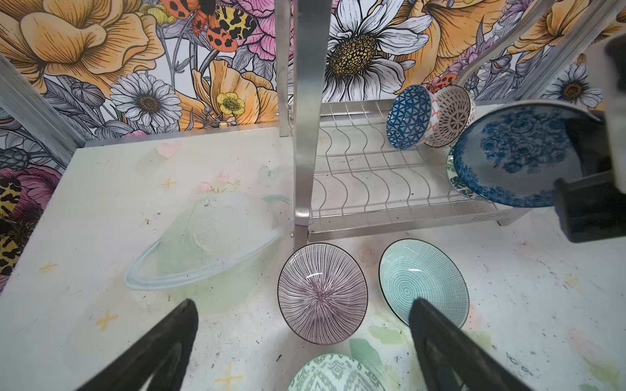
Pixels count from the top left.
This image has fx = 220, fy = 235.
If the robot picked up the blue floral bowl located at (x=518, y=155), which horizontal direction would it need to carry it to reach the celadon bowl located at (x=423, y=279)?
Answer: left
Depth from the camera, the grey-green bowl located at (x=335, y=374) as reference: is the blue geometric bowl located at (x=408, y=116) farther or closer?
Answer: farther
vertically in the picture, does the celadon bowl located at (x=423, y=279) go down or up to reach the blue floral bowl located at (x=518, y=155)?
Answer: up
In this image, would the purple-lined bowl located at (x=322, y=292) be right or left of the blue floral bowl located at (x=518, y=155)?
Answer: left
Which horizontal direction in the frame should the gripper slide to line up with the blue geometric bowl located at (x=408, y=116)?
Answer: right
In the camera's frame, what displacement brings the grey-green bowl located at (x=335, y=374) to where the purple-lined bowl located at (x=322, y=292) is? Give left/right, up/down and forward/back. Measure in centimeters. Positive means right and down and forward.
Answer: (-1.1, -6.4, 5.9)
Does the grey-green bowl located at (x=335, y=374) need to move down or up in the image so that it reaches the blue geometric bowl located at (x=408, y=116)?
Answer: up
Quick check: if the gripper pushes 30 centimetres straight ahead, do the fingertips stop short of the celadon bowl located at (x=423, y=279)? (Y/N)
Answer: N
